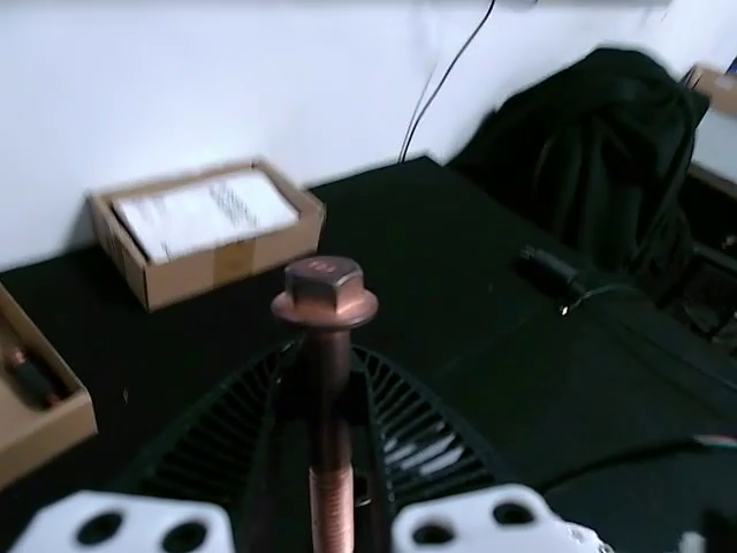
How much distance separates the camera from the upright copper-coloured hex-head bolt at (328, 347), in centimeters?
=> 11.0
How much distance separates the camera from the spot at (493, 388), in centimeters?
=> 43.0
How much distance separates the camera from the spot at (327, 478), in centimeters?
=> 12.5
